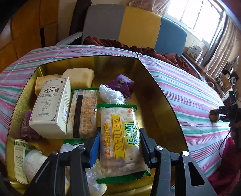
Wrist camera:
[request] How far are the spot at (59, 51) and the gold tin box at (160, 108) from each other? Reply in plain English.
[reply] About 46.8 centimetres, straight-line.
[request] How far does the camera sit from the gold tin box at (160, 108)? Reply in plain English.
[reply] The camera is 16.4 centimetres from the gold tin box at (160, 108).
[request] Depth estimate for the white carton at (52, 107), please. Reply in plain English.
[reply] Approximately 10.0 centimetres.
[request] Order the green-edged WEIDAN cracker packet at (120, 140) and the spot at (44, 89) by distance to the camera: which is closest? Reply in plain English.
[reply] That's the green-edged WEIDAN cracker packet at (120, 140).
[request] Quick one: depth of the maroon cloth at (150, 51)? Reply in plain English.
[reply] The maroon cloth at (150, 51) sits about 40.6 centimetres away.
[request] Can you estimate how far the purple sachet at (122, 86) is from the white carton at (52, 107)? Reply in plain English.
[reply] The distance is about 13.1 centimetres.
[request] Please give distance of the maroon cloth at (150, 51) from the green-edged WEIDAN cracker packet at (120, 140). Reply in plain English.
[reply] Roughly 47.4 centimetres in a straight line.
